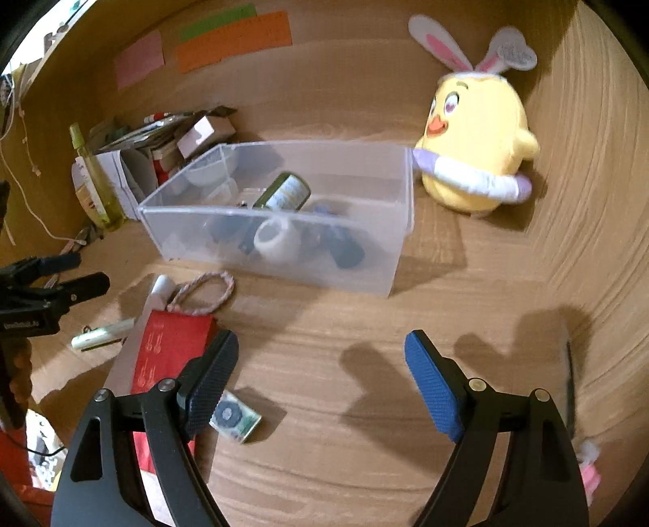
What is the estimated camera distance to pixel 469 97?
17.5 cm

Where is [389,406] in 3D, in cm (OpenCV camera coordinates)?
(4.5, 8.8, 13.9)

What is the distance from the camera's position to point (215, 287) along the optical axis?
0.22 metres

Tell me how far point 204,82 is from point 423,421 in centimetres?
52.0

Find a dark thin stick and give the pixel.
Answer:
(570, 388)

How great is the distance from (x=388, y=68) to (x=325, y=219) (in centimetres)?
28.8

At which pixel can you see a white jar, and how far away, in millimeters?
(276, 241), 186 millimeters

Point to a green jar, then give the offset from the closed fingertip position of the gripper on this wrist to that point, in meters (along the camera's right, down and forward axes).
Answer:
(284, 193), offset (-0.036, -0.113, 0.112)

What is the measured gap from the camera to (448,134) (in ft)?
0.68

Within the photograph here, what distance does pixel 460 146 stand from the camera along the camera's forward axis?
0.20 metres

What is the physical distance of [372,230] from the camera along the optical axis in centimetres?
15.0

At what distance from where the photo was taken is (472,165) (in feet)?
0.63

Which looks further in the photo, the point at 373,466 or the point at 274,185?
the point at 274,185

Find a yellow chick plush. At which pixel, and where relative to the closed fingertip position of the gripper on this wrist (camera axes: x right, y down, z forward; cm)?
(474, 141), offset (15.0, -16.1, 5.7)

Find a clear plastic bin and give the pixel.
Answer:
(377, 251)

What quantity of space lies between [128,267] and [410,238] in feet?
1.15

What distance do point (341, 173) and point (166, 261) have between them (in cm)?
23.8

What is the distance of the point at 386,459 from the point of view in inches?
4.49

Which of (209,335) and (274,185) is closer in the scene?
(209,335)

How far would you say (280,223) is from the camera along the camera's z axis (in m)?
0.17

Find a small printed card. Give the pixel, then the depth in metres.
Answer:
[235,420], 0.128 metres

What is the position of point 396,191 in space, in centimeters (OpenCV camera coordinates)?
(9.4, -9.6, 28.6)

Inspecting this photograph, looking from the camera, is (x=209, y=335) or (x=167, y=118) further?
(x=167, y=118)
